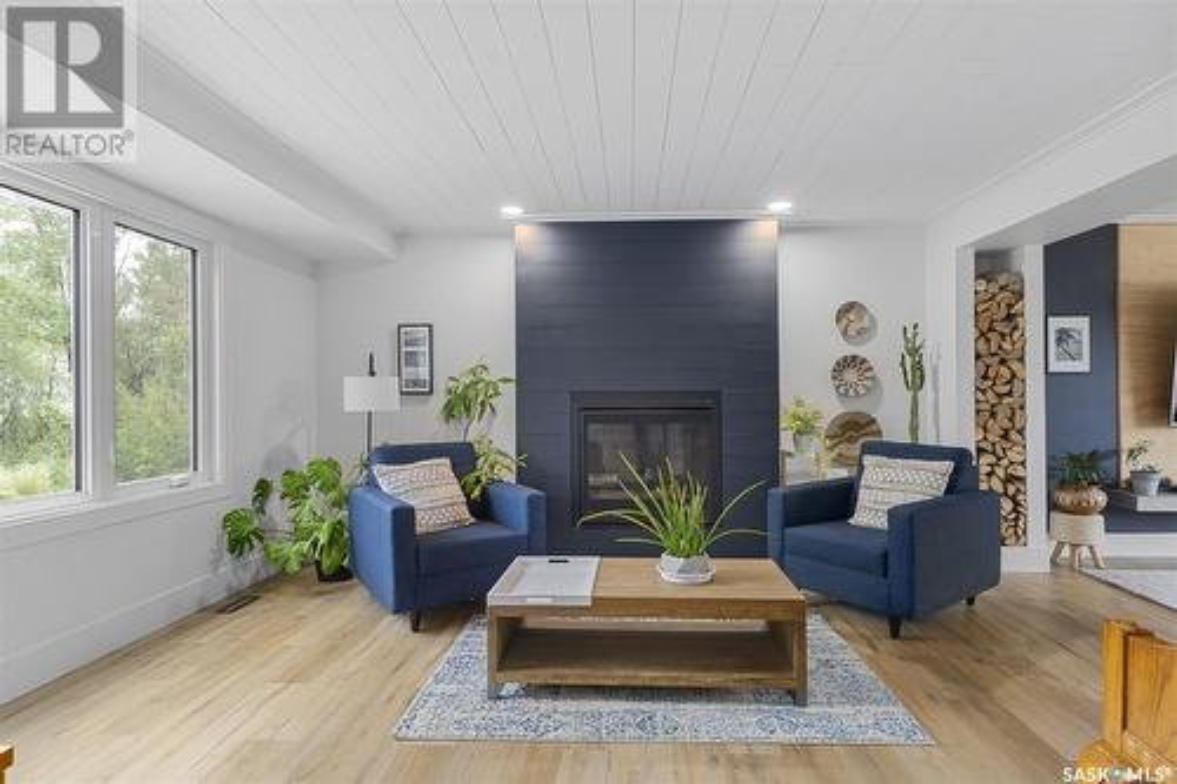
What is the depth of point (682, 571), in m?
2.629
